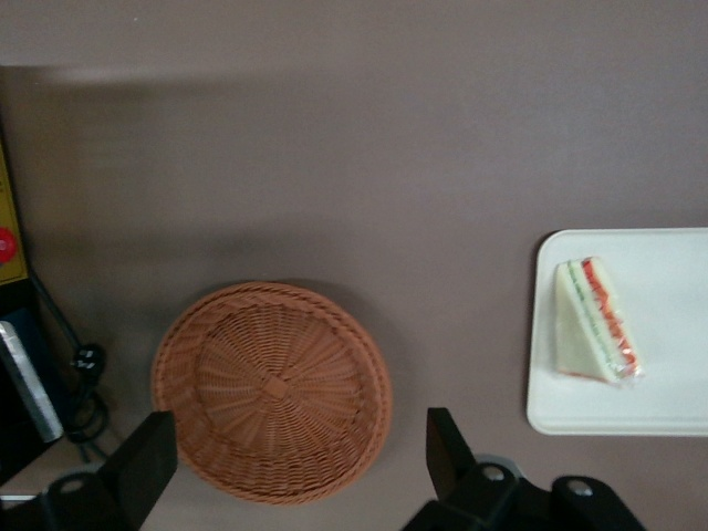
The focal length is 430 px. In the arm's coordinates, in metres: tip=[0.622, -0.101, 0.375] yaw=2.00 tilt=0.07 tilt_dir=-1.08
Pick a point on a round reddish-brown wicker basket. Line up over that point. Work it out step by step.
Round reddish-brown wicker basket: pixel (271, 378)
Going straight down, the gripper lands at: (365, 262)
Offset right in the picture ≈ -0.123 m
Offset up in the picture ≈ -0.149 m
Picture right, in the arm's axes = (cos(yaw), sin(yaw)) = (cos(2.00), sin(2.00)) = (-0.416, 0.909)
Picture up, in the arm's axes = (-sin(yaw), cos(yaw)) = (-0.909, -0.416)
Move = offset right × picture right + offset up × picture up = -0.123 × (-0.416, 0.909) + (-0.149) × (-0.909, -0.416) = (0.187, -0.050) m
Goal = tip + move = (0.622, -0.101) + (0.187, -0.050) = (0.809, -0.151) m
Length of the move = √(0.187² + (-0.050)²) = 0.194 m
Lined up to begin with (within 0.02 m)? 0.194 ≥ 0.02, so no
